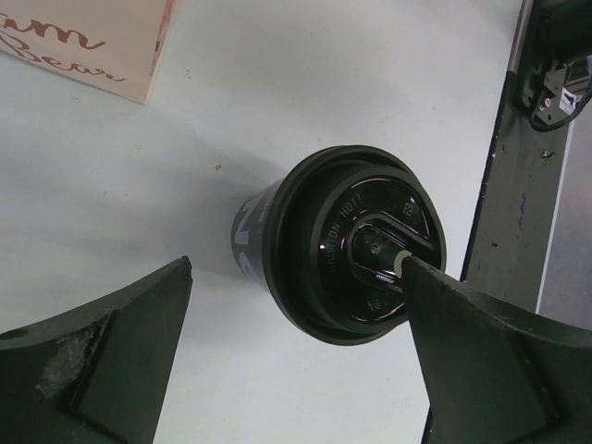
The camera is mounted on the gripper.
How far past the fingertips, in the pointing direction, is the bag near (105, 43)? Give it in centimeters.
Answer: 6.9cm
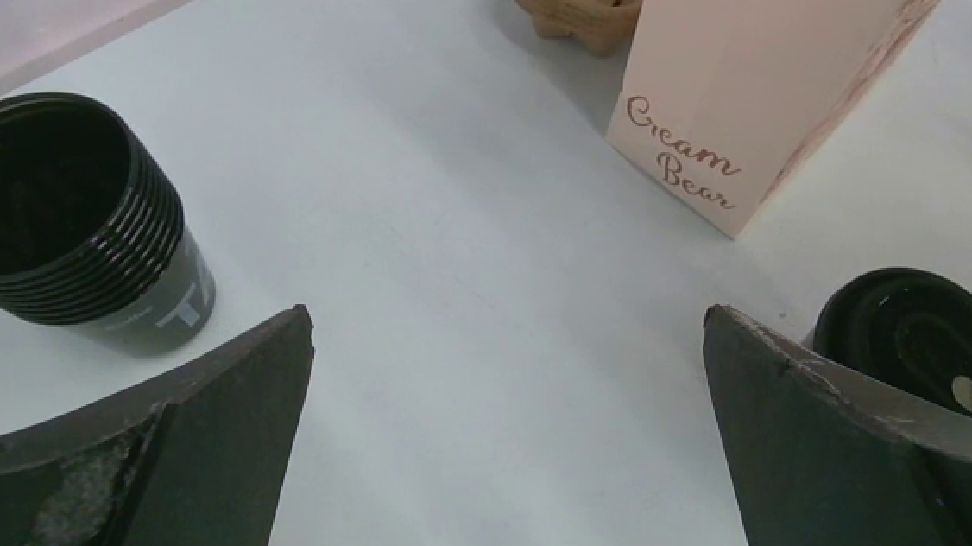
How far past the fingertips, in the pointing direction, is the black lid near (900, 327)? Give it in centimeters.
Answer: 7.8cm
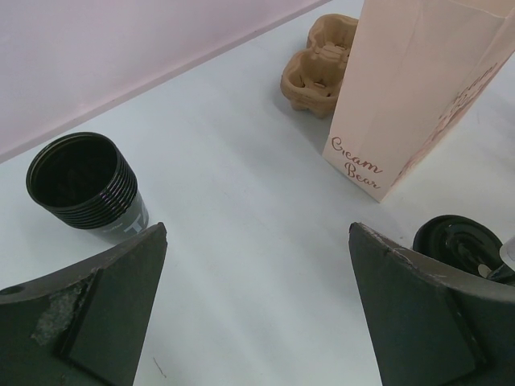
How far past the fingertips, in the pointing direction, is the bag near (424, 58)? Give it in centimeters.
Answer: 18.0cm
